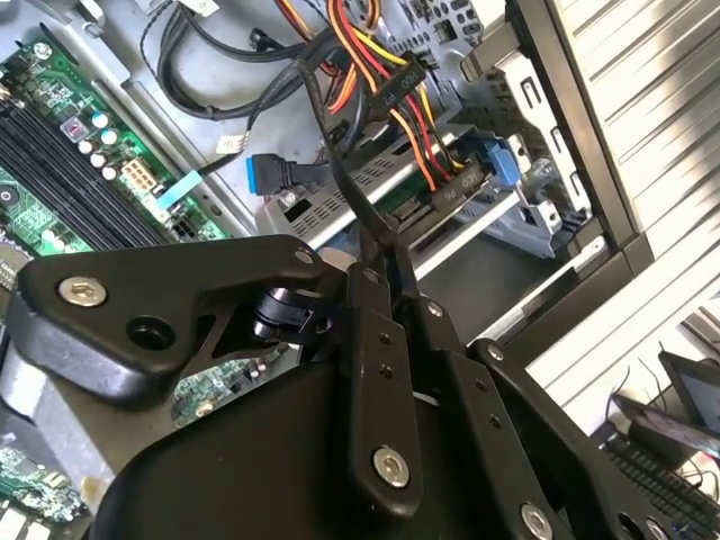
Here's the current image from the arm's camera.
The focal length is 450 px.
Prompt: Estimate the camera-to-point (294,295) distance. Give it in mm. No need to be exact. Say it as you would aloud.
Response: one hundred five millimetres

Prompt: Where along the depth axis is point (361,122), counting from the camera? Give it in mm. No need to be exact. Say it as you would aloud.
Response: two hundred twelve millimetres

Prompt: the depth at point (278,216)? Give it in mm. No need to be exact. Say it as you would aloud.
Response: two hundred fifty-seven millimetres

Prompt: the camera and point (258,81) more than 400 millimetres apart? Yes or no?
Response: no

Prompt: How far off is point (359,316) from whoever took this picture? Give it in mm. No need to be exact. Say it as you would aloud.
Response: ninety-five millimetres

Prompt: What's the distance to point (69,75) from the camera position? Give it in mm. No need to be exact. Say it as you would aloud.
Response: two hundred fifty-three millimetres

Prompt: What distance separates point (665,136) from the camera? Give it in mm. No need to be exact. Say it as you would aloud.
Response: four hundred seven millimetres

